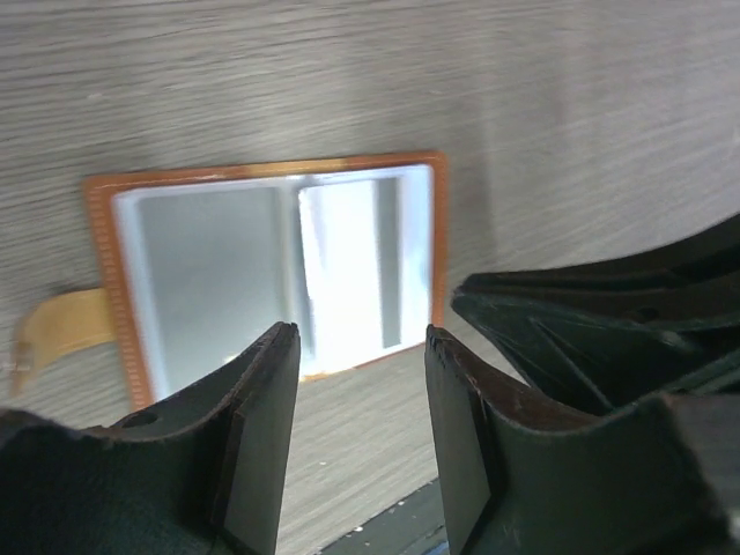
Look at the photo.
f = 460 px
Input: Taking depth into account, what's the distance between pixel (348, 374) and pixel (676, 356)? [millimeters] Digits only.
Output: 145
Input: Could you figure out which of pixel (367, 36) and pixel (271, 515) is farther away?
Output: pixel (367, 36)
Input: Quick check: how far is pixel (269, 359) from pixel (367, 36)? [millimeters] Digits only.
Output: 151
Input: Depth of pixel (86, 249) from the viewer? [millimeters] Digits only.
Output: 162
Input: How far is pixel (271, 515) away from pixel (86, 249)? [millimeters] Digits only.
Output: 118
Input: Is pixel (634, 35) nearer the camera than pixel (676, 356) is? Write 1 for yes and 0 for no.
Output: 0
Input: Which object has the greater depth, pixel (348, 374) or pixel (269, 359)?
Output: pixel (348, 374)
